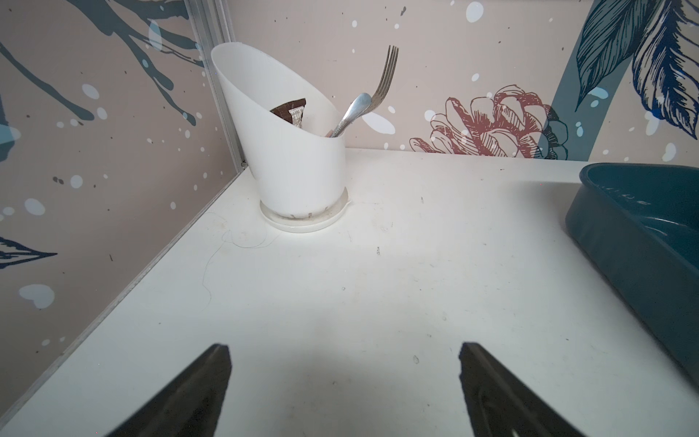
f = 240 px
camera to the surface at (635, 381) longer than camera to the surface at (508, 218)?
No.
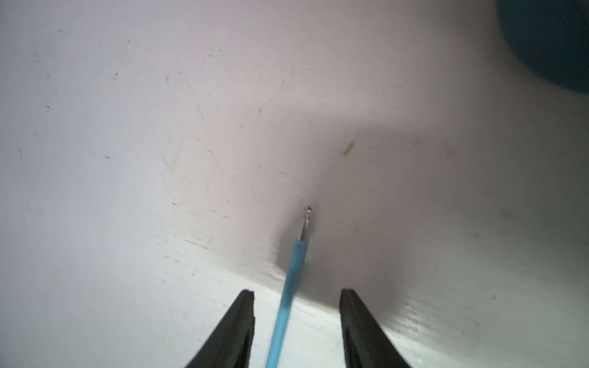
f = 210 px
camera to the surface at (75, 221) longer than camera to the surface at (209, 35)?
Yes.
